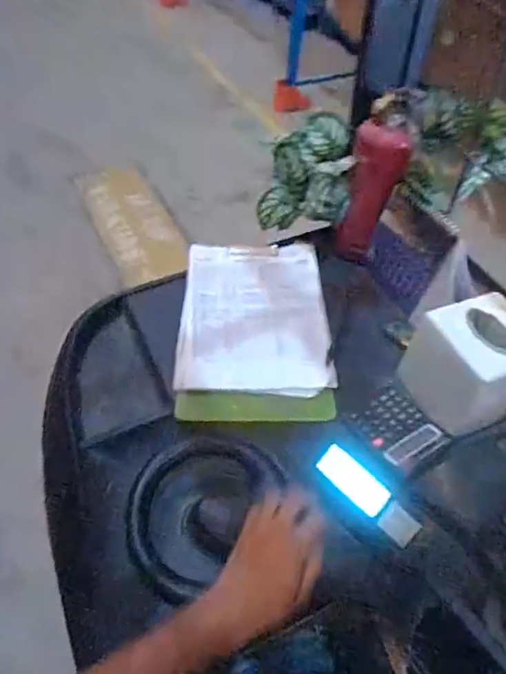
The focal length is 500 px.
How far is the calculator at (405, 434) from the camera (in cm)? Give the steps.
Edge pixels: (365, 405), (425, 466)
True span ~ 11.5 cm
Span in the image = sqrt((425 - 365)**2 + (466 - 405)**2) = 86 px
Distance from the camera = focal length * true span / span in the image = 500 * 11.5 / 86 = 66.9 cm
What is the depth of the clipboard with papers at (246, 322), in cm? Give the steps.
Edge pixels: (255, 248), (255, 422)
True span ~ 27.4 cm
Span in the image = 422 - 248 = 174 px
Distance from the camera = focal length * true span / span in the image = 500 * 27.4 / 174 = 78.7 cm
